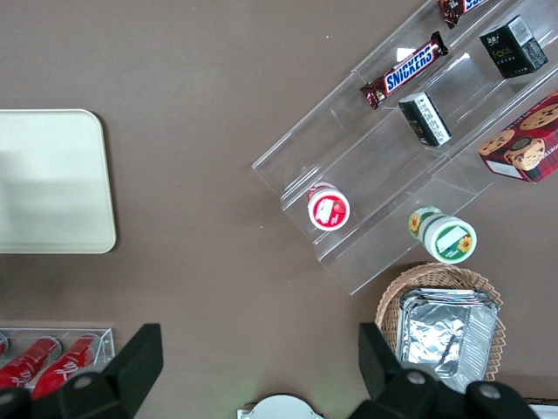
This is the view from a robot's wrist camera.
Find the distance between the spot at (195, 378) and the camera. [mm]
698mm.
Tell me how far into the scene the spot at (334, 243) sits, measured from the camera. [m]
0.590m.
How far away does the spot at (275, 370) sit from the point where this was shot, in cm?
68.9cm.
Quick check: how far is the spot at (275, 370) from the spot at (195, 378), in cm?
16.3cm.
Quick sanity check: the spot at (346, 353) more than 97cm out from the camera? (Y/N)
N.
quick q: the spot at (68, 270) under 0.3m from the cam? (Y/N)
N.
